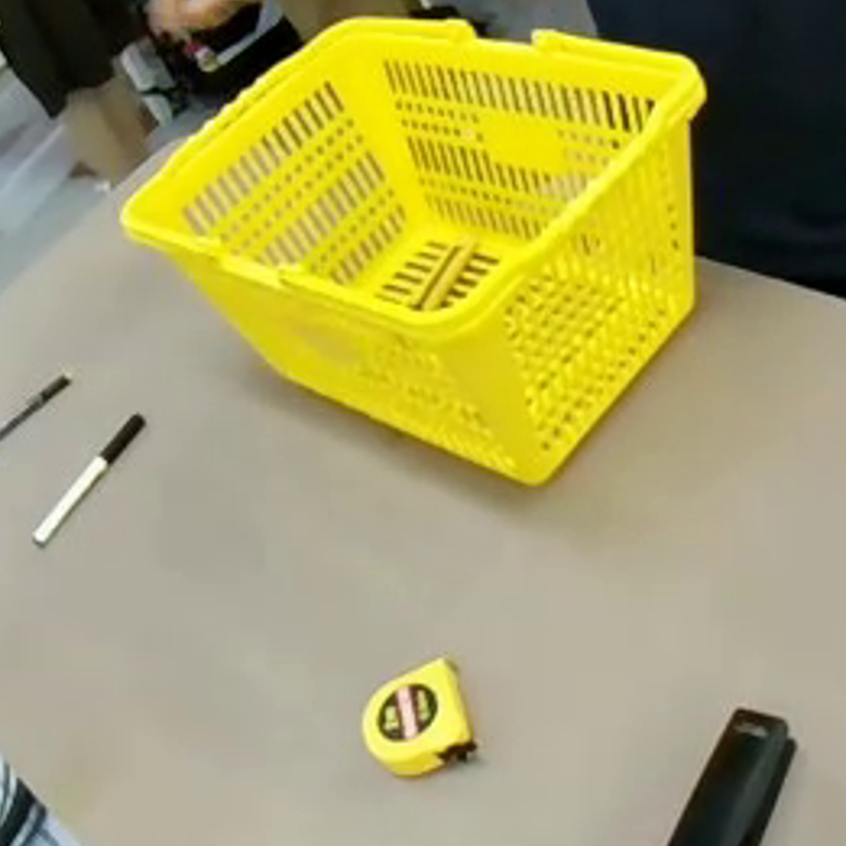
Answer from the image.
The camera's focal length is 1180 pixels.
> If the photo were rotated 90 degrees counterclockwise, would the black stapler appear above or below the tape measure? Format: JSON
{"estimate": "above"}
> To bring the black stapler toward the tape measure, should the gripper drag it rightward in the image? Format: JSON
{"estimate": "no"}
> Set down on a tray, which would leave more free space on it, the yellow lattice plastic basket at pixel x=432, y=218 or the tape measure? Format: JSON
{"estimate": "the tape measure"}
